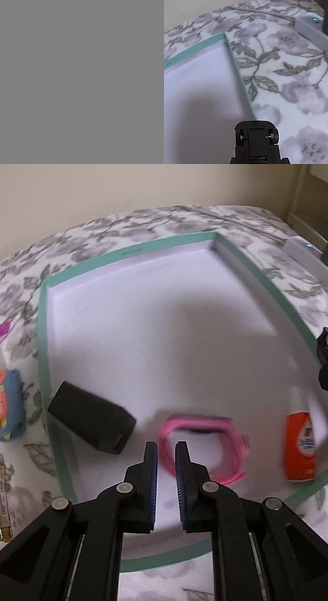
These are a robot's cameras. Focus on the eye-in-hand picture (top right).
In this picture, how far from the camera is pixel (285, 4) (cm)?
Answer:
approx. 35cm
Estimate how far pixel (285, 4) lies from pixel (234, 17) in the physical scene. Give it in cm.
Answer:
approx. 14cm
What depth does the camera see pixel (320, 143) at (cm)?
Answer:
approx. 14cm
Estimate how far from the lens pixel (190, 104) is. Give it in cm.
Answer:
approx. 22cm
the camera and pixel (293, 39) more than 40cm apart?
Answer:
no
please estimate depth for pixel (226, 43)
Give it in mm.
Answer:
approx. 272mm
